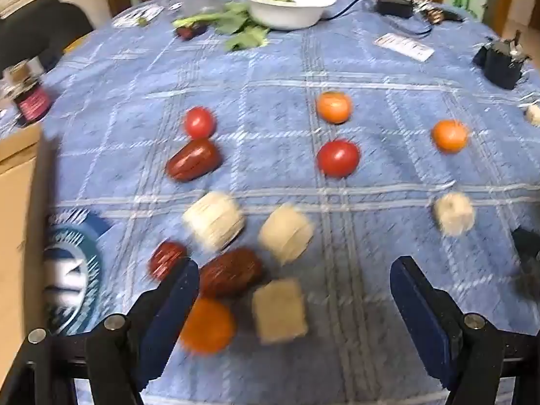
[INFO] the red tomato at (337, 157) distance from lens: 225mm
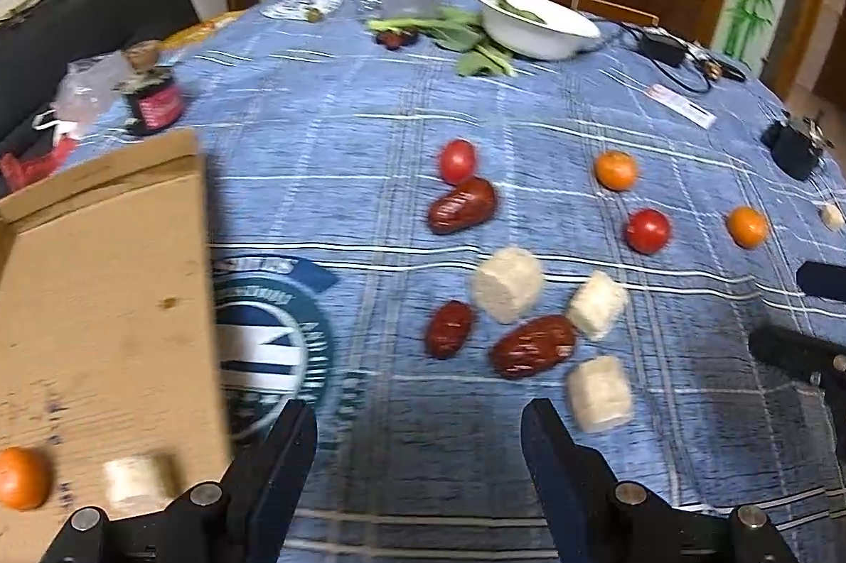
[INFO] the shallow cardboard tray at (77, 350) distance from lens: 200mm
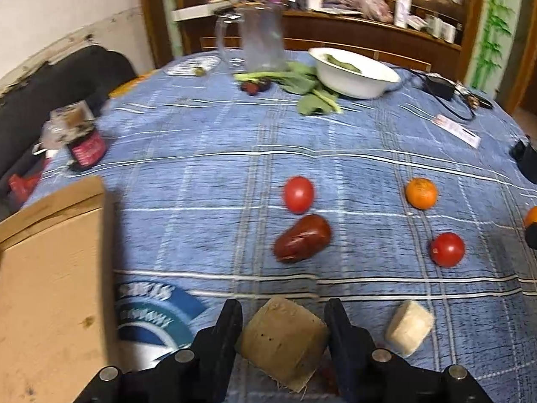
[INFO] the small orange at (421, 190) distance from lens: 220mm
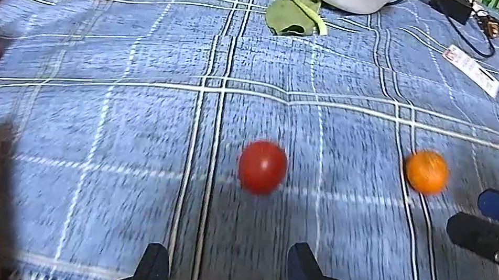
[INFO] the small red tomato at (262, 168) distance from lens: 184mm
